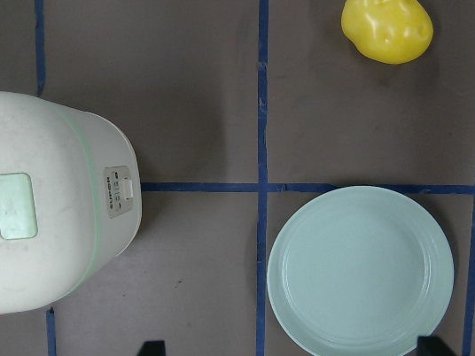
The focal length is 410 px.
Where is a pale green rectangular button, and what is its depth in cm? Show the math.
Location: (12, 189)
Opposite edges: (11, 174), (19, 238)
Span in the image = sqrt((19 - 11)^2 + (238 - 174)^2) = 64 px
Actual span: about 4.4 cm
Distance = focal length * actual span / span in the image = 410 * 4.4 / 64 = 28.2 cm
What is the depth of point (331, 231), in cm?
45.1
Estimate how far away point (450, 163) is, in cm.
44.9
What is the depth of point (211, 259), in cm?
46.9
